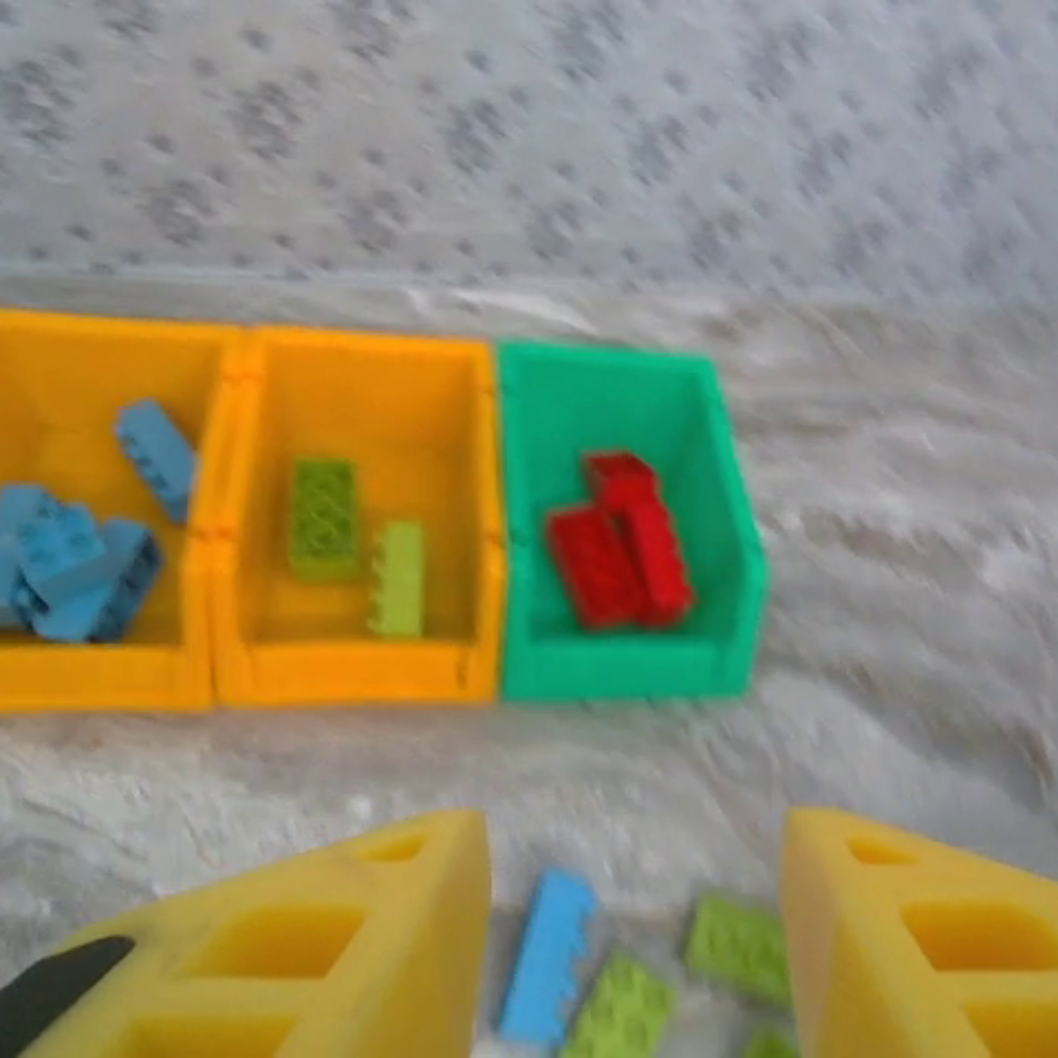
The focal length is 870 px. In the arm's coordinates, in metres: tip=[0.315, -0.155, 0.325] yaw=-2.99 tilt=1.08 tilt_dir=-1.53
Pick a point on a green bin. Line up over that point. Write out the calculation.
Green bin: at (620, 660)
Spot straight below the gripper: below the image
Gap right in the image: about 0.050 m
Gap up in the image: about 0.161 m
Image right, in the arm's axes = (cos(yaw), sin(yaw)) = (cos(-2.99), sin(-2.99)) = (-0.989, -0.151)
Image up, in the arm's axes = (-sin(yaw), cos(yaw)) = (0.151, -0.989)
Move = gap right * image right + gap up * image up = 0.050 * (-0.989, -0.151) + 0.161 * (0.151, -0.989) = (-0.025, -0.167) m
Target = tip + move = (0.315, -0.155) + (-0.025, -0.167) = (0.290, -0.322) m
Length of the move = sqrt((-0.025)^2 + (-0.167)^2) = 0.169 m
Lined up before the move (within 0.02 m)? 0.169 >= 0.02, so no
